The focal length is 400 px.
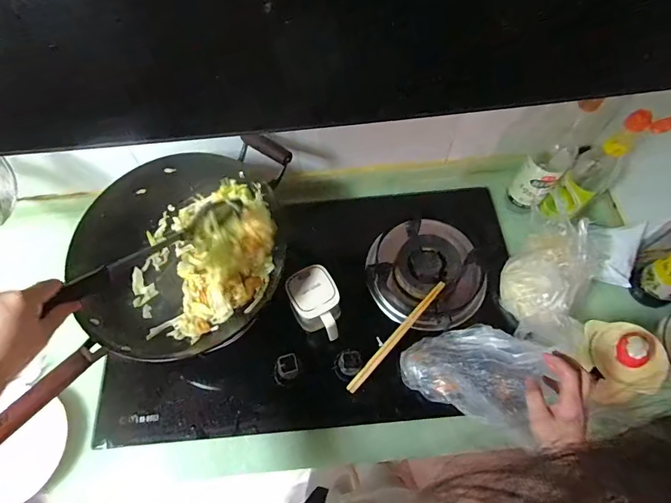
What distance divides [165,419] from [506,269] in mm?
655

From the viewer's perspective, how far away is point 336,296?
0.644 meters

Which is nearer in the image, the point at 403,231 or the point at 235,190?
the point at 235,190

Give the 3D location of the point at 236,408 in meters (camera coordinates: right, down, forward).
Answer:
(-0.170, 0.270, 0.689)

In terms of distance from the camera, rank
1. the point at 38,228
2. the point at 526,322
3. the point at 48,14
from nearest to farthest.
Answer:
1. the point at 48,14
2. the point at 526,322
3. the point at 38,228

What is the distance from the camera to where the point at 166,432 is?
26.29 inches

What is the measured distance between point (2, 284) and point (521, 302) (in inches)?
41.24

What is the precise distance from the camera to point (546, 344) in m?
0.648

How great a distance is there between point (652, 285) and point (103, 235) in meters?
0.961

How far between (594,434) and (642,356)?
17.7 centimetres

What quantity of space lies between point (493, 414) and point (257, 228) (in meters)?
0.464

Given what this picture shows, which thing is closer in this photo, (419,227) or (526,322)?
(526,322)

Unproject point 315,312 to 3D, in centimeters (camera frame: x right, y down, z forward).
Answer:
(-3.2, 9.9, 64.2)

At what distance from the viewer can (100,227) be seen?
66.3 cm

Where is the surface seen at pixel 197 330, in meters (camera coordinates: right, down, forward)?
(-0.224, 0.128, 0.646)

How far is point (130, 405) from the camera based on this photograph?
677mm

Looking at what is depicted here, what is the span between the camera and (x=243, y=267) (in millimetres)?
645

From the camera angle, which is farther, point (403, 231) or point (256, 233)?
point (403, 231)

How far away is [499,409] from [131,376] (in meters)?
0.607

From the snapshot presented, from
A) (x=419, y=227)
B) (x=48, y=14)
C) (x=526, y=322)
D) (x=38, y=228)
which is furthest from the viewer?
(x=38, y=228)

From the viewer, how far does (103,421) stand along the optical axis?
669mm

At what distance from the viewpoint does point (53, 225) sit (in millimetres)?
884

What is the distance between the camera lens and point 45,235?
878 millimetres
